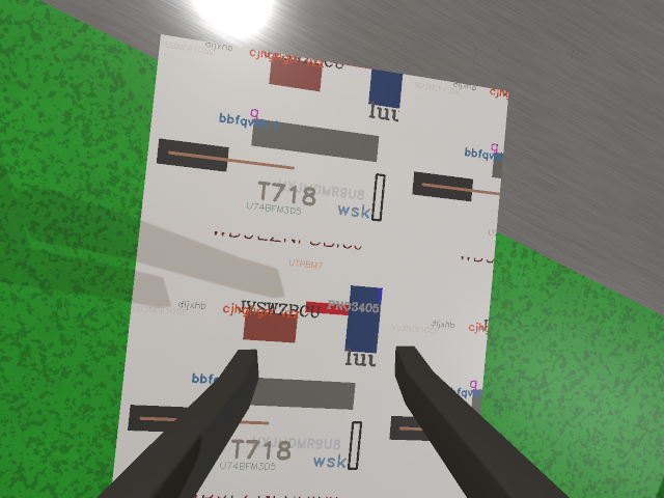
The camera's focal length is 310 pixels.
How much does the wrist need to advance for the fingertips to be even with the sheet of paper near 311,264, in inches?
2.2
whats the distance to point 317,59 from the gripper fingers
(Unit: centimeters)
16.9
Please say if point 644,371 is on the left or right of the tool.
right
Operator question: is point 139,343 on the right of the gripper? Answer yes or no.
no
